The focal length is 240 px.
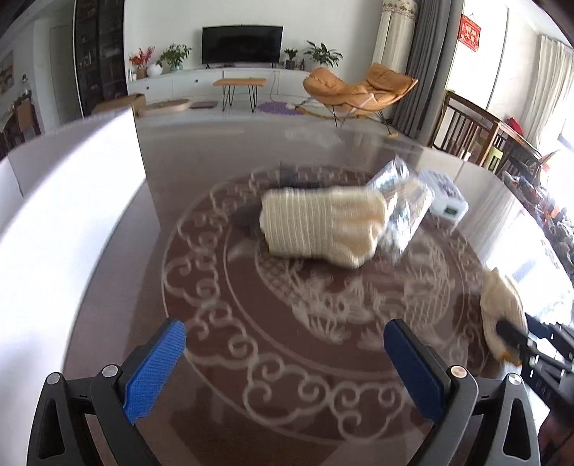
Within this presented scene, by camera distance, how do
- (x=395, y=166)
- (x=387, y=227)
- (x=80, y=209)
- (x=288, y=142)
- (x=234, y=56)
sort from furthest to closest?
(x=234, y=56), (x=288, y=142), (x=395, y=166), (x=387, y=227), (x=80, y=209)

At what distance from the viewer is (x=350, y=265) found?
0.209m

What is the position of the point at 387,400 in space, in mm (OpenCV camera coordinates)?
(72, 115, 125)

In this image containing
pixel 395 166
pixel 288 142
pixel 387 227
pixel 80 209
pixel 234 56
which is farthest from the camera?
pixel 234 56

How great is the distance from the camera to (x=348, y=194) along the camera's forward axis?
0.594 ft

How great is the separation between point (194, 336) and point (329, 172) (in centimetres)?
27.2

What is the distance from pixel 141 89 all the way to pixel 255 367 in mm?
3106

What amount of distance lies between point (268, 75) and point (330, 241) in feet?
8.695

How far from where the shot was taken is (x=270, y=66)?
225.5cm

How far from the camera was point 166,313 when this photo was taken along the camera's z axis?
0.155m

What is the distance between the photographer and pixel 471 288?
0.675 feet

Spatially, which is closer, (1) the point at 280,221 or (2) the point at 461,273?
(1) the point at 280,221

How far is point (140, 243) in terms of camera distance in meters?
0.199

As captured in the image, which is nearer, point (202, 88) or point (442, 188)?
point (442, 188)

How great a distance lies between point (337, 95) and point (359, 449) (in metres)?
1.867

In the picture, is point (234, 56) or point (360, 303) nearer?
point (360, 303)

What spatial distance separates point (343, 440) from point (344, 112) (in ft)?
6.153

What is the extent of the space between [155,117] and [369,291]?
2.562m

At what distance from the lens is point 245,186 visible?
0.278 meters

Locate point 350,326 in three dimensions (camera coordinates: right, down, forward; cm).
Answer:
(4.9, 7.1, 16.7)

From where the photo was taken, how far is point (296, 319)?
167 mm

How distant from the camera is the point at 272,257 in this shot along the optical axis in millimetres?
207

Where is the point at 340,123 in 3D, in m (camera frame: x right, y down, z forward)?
(0.460, -0.956, 1.880)
